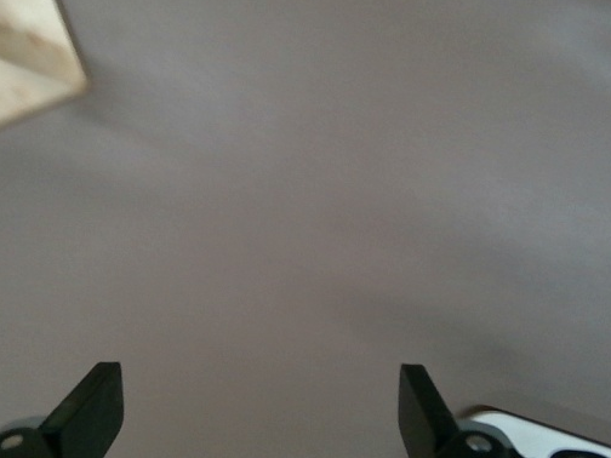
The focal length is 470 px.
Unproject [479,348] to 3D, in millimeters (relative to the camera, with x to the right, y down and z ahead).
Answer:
(173, 118, 476)

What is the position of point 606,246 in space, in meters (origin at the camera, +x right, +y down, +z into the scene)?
(0.290, 0.017, 0.460)

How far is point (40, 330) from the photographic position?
1.571 feet

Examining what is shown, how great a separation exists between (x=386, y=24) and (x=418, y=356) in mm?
324

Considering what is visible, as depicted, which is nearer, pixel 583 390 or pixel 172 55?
pixel 172 55

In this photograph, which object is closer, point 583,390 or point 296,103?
point 296,103

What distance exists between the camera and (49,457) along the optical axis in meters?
0.100

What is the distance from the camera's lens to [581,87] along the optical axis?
1.439 ft

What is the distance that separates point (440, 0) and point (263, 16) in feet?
0.541

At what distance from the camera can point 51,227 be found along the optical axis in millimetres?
464

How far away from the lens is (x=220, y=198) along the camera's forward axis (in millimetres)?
458

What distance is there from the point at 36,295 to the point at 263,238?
0.242m

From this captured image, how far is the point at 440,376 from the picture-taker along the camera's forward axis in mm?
481

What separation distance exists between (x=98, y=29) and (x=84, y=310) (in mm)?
280

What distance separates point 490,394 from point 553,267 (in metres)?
0.142

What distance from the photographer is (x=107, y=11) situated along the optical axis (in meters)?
0.433

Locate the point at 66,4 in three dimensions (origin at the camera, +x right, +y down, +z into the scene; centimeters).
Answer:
(-23.0, -21.6, 43.3)

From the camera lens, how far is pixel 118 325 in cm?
47.7

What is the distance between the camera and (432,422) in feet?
0.387

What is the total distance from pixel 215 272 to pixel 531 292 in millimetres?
312

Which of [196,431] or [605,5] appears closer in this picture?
[605,5]
